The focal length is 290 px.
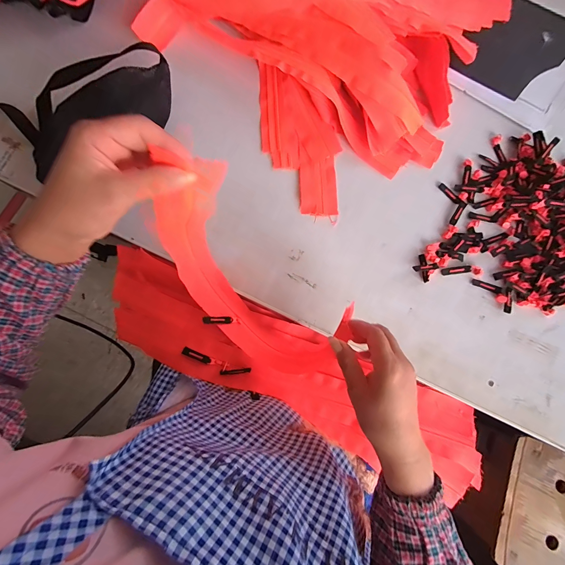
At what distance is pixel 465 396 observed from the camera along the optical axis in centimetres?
44.0

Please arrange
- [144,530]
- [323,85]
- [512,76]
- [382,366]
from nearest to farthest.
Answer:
[144,530]
[382,366]
[323,85]
[512,76]

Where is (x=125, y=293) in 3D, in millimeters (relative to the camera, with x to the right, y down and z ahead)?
(-280, 20, 517)

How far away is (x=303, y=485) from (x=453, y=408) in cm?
29.9

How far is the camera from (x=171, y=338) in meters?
0.46

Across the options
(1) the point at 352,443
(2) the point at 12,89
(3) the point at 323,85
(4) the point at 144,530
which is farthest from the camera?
(2) the point at 12,89

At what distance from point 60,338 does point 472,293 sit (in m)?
1.37

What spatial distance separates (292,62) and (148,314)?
498 millimetres

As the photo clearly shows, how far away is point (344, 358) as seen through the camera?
311 mm

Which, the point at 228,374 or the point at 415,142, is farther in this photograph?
the point at 415,142

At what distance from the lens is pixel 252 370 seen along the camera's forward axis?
17.85 inches

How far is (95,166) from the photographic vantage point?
0.705 ft

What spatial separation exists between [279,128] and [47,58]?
1.806 feet

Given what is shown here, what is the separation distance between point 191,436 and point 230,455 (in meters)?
0.05

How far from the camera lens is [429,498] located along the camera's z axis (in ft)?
0.87

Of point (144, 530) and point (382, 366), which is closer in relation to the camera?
point (144, 530)

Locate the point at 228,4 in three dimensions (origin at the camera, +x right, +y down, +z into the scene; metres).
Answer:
(-0.103, -0.525, 0.546)

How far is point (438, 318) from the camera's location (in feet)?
1.50

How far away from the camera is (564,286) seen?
1.496 ft

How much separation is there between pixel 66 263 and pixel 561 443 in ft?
2.21

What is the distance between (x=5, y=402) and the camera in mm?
273

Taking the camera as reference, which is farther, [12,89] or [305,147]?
[12,89]

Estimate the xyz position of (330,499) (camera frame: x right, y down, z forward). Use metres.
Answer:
(0.045, 0.201, 0.268)
